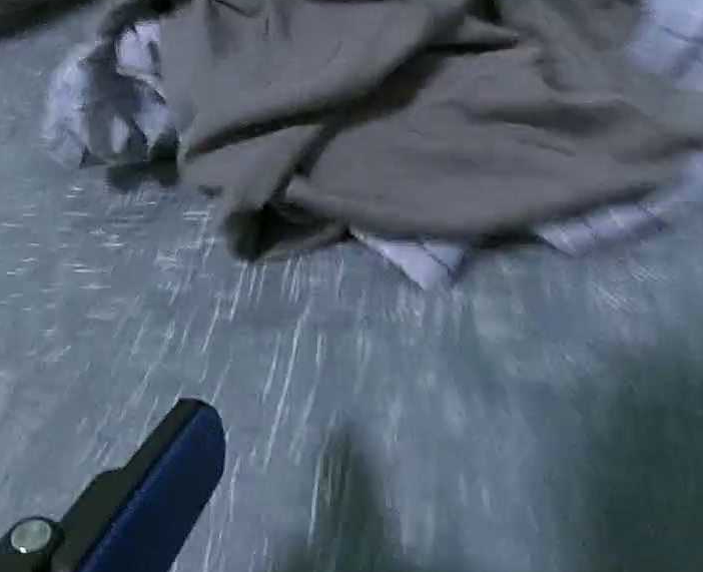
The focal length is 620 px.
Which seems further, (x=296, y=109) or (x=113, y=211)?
(x=113, y=211)

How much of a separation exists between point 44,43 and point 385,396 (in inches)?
11.45

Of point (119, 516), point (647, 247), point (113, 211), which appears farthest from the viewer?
point (113, 211)

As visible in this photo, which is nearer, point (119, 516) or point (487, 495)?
point (119, 516)

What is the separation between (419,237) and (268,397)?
0.06 meters

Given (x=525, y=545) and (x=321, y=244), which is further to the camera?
(x=321, y=244)

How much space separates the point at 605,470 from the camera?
0.413ft

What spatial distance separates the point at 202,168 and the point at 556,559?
0.13 m

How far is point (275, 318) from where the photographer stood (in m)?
0.17

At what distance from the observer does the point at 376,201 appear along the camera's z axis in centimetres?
16.2

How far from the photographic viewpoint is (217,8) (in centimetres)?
16.4

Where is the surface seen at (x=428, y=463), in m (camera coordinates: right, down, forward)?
(0.017, 0.042, 0.140)

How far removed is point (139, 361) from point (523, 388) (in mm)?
113

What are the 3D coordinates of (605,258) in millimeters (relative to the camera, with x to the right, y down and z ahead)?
(64, -6, 147)

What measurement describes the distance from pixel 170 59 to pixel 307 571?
14.3cm

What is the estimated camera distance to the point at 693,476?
0.12 meters

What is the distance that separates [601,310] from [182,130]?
12.4 centimetres

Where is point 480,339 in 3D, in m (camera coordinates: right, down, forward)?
(0.031, 0.013, 0.149)

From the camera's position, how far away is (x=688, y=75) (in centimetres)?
16.1

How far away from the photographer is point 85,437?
0.573ft

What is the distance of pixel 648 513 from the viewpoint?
0.12 metres

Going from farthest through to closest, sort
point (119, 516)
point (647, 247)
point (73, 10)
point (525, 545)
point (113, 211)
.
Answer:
1. point (73, 10)
2. point (113, 211)
3. point (647, 247)
4. point (525, 545)
5. point (119, 516)

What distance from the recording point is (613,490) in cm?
12.3
